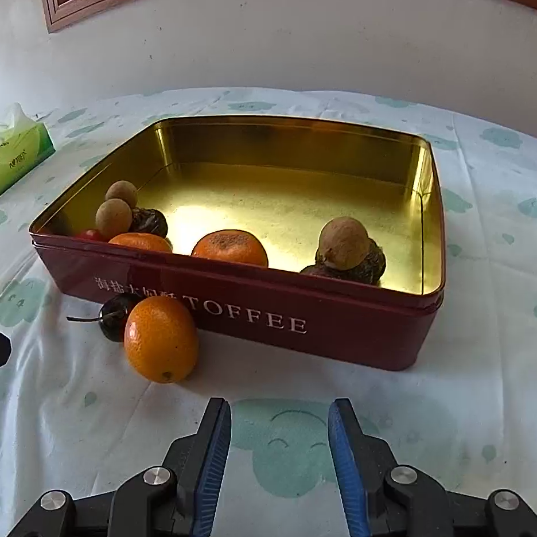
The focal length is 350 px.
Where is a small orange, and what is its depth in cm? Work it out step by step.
Pixel: (160, 334)
Endpoints: (160, 296), (160, 382)
Span in pixels = 382 - 296 = 86 px
Physical span: about 3.9 cm
Distance = focal length * physical span / span in pixels = 350 * 3.9 / 86 = 15.9 cm
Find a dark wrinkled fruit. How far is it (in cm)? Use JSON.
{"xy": [148, 220], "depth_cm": 21.5}
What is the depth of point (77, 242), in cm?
16.1
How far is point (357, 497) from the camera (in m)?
0.073
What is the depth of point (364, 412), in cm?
15.1
